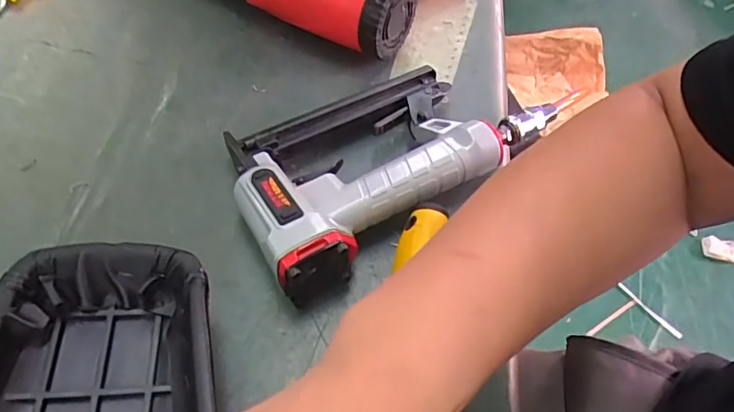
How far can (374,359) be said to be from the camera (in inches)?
7.53

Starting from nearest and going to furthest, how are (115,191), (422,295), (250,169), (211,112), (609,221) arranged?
(422,295) → (609,221) → (250,169) → (115,191) → (211,112)

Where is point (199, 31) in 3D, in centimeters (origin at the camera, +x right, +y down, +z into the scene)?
(-15.3, -16.0, 47.7)

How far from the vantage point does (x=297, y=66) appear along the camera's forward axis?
1.492 ft

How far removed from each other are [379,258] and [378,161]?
84 mm

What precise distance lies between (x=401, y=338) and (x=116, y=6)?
0.45m

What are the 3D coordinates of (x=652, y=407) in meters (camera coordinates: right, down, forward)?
(0.198, 0.140, 0.362)

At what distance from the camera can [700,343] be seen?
112.9 centimetres

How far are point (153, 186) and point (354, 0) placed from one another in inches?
8.37

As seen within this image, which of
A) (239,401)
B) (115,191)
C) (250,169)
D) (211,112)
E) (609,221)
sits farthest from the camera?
(211,112)

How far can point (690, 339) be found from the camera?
1123mm

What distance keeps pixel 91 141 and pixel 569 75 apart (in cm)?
134.3

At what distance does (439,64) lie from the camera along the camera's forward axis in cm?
45.9

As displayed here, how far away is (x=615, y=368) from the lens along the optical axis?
1.251 ft

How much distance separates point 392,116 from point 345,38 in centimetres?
9.6

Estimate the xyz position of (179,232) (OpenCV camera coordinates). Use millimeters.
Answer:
(-131, 19, 363)

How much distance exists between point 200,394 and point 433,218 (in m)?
0.17

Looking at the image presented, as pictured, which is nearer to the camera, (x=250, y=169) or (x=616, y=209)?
(x=616, y=209)

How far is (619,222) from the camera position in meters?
0.24

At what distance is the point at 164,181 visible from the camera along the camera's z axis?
0.39 meters

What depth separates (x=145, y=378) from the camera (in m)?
0.27

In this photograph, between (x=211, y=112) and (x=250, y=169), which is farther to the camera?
(x=211, y=112)

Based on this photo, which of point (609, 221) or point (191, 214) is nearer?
point (609, 221)
